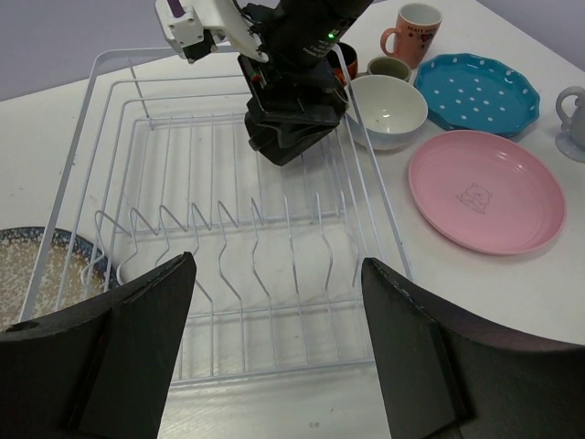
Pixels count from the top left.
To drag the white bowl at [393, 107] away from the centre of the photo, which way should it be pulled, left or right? Right.
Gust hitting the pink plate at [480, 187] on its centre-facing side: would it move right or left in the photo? Right.
